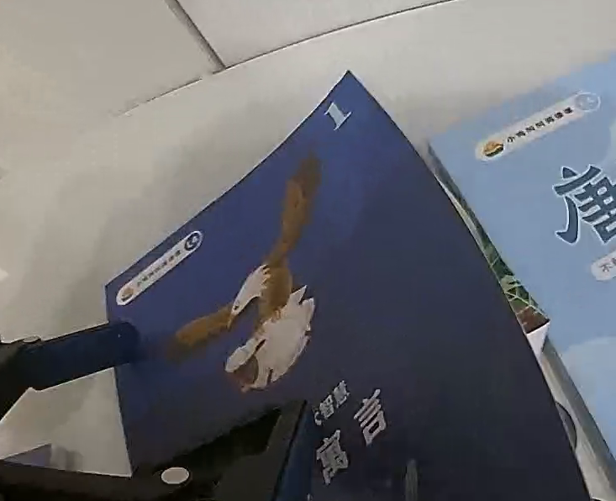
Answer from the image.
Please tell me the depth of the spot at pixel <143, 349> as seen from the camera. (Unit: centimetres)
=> 22.2 centimetres
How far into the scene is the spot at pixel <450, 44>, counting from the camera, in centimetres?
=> 24.2 centimetres
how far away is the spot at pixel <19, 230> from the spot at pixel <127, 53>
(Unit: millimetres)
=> 162 millimetres
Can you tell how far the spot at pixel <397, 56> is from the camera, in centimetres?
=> 25.6 centimetres
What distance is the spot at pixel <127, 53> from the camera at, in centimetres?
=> 33.0 centimetres
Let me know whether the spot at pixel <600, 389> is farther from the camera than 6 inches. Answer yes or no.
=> No
